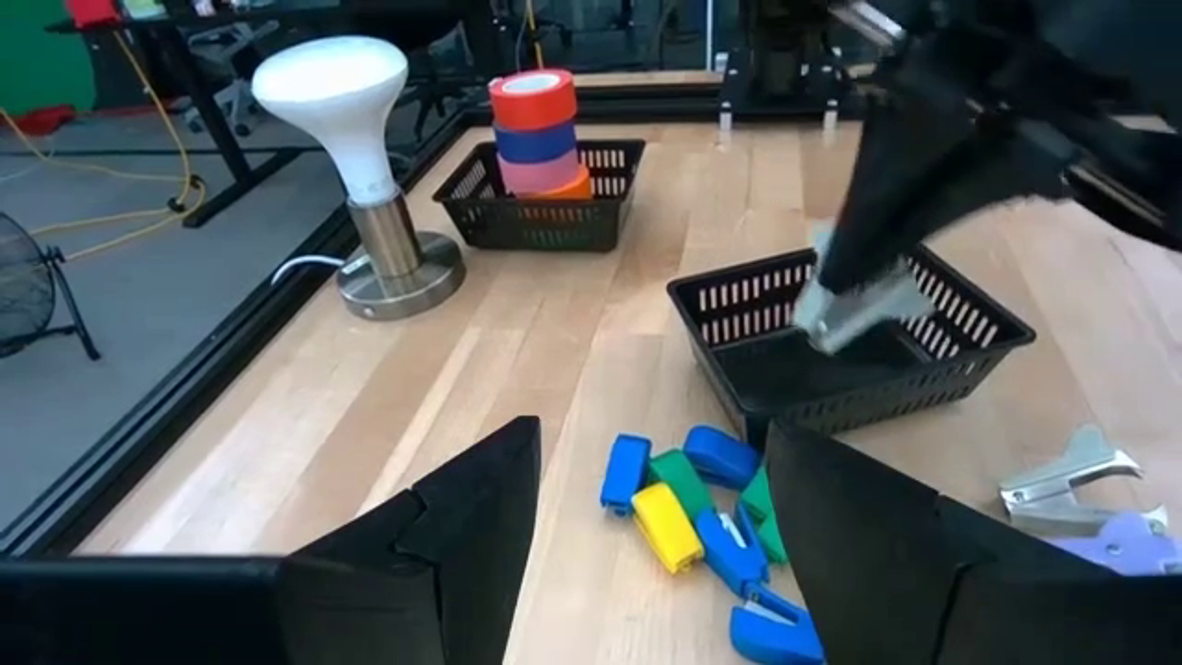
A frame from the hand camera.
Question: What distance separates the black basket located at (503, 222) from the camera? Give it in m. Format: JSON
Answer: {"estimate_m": 0.48}

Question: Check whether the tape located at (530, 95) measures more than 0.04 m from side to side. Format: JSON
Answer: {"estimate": true}

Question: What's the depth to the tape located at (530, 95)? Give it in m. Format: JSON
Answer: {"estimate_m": 0.43}

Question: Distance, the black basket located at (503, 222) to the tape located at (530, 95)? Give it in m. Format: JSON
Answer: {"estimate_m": 0.10}

